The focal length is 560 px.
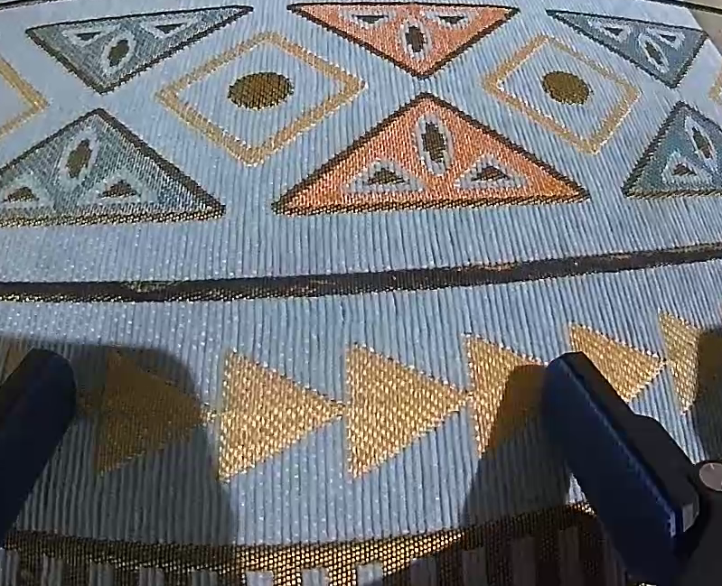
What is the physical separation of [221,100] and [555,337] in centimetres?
11.1

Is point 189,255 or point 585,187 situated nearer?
point 189,255

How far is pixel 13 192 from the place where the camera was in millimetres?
129

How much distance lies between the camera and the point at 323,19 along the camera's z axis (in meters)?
0.170

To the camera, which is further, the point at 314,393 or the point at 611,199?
the point at 611,199

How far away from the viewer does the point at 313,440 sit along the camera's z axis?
0.111 meters

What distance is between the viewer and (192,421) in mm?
110

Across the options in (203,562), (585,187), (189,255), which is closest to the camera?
(203,562)

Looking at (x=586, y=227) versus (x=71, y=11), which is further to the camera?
(x=71, y=11)

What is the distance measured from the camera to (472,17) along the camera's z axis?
178 millimetres

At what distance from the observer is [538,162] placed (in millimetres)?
149

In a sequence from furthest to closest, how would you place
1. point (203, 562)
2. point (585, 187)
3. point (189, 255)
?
point (585, 187) > point (189, 255) > point (203, 562)

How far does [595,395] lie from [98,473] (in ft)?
0.323

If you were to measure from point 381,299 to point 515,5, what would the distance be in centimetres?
13.4

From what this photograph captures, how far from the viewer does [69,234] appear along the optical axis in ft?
0.414

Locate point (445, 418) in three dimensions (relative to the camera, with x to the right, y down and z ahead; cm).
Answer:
(1.8, 2.7, 11.6)

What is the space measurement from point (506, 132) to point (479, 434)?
0.087 metres

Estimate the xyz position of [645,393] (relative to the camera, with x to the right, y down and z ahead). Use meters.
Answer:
(0.069, 0.027, 0.121)

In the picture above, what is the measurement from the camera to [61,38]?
0.158m

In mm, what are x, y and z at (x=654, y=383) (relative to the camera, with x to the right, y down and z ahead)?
(72, 25, 122)

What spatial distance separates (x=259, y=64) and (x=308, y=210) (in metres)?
0.057

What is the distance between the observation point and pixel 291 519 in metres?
0.104

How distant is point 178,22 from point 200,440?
0.138m
